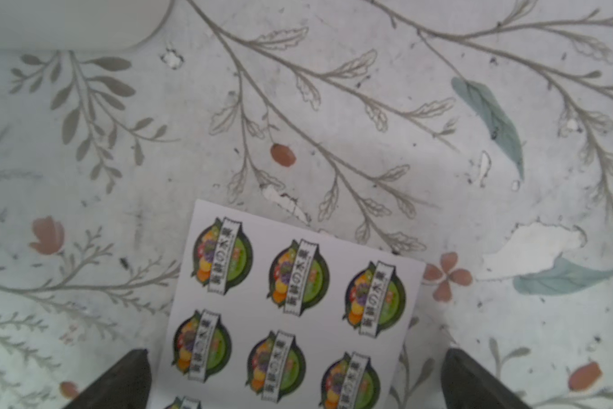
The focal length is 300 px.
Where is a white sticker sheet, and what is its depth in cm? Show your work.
Pixel: (292, 310)
Opposite edges: (166, 332), (388, 389)
Size in pixels = sqrt((388 - 166)^2 + (389 - 332)^2) = 229 px
Actual size ≈ 7.3 cm
Distance = focal length * actual size / size in pixels = 300 * 7.3 / 229 = 9.6 cm
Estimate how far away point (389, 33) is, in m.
0.089
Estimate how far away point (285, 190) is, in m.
0.093
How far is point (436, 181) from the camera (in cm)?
9.1
